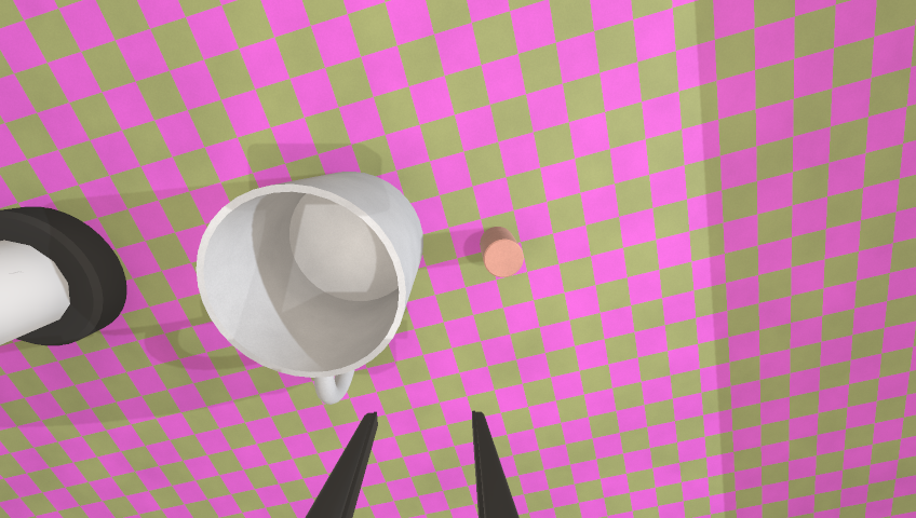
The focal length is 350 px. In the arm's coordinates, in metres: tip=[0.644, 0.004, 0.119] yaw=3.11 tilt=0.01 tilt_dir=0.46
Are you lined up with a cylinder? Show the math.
Cylinder: pixel (500, 251)
Spot straight below the gripper: (441, 282)
Error right in the image ≈ 0.035 m
Error up in the image ≈ 0.032 m
Image right, in the arm's axes = (cos(yaw), sin(yaw)) = (cos(3.11), sin(3.11)) = (-1.000, 0.032)
Image up, in the arm's axes = (-sin(yaw), cos(yaw)) = (-0.032, -1.000)
Move = error right * image right + error up * image up = 0.035 * (-1.000, 0.032) + 0.032 * (-0.032, -1.000) = (-0.036, -0.031) m
Goal = tip + move = (0.644, 0.004) + (-0.036, -0.031) = (0.608, -0.027) m
Distance to move = sqrt((-0.036)^2 + (-0.031)^2) = 0.048 m
Lined up (within 0.02 m)? 0.048 >= 0.02, so no
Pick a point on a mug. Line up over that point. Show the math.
Mug: pixel (311, 274)
Spot straight below the gripper: (441, 282)
Error right in the image ≈ -0.085 m
Error up in the image ≈ 0.008 m
Image right, in the arm's axes = (cos(yaw), sin(yaw)) = (cos(3.11), sin(3.11)) = (-1.000, 0.032)
Image up, in the arm's axes = (-sin(yaw), cos(yaw)) = (-0.032, -1.000)
Move = error right * image right + error up * image up = -0.085 * (-1.000, 0.032) + 0.008 * (-0.032, -1.000) = (0.085, -0.011) m
Goal = tip + move = (0.644, 0.004) + (0.085, -0.011) = (0.729, -0.007) m
Distance to move = sqrt(0.085^2 + (-0.011)^2) = 0.086 m
Lined up before the move (within 0.02 m)? 0.086 >= 0.02, so no
